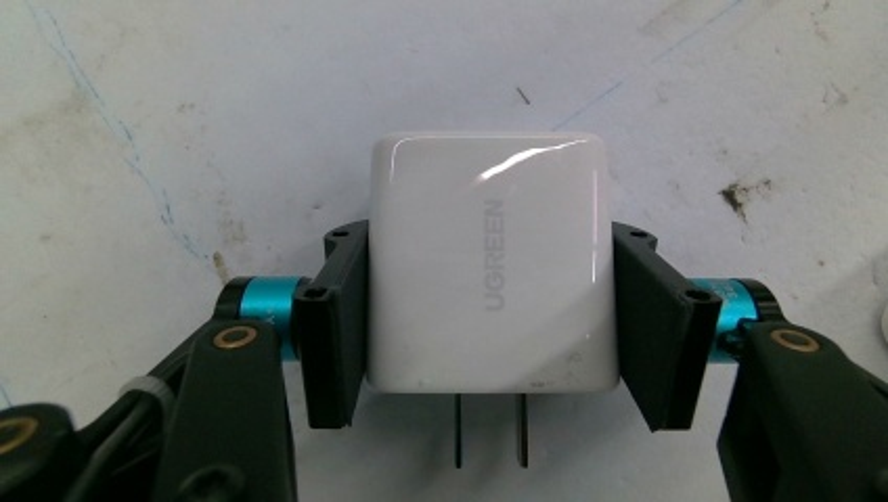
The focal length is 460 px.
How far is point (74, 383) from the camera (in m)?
0.106
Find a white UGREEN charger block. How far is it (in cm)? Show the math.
Location: (495, 312)
Edges: (493, 134), (493, 392)
Apparent size = 392 − 134 = 258 px
True size ≈ 4.6 cm
Depth = focal length × true size / apparent size = 460 × 4.6 / 258 = 8.2 cm
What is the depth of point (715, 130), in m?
0.116
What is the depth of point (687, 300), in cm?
6.6
